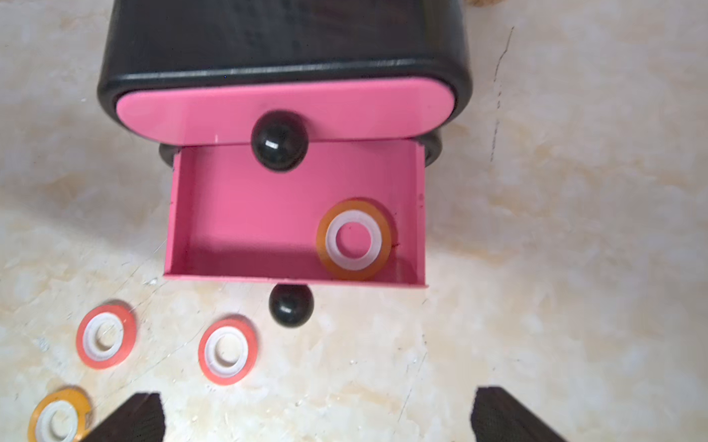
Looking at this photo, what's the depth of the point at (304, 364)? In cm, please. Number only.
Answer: 29.6
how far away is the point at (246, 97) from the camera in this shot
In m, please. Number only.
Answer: 0.162
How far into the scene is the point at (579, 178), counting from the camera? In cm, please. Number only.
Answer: 34.5
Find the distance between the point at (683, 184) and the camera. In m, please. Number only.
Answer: 0.345
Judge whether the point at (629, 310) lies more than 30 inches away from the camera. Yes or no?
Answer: no
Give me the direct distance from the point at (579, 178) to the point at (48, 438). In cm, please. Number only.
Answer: 53.6
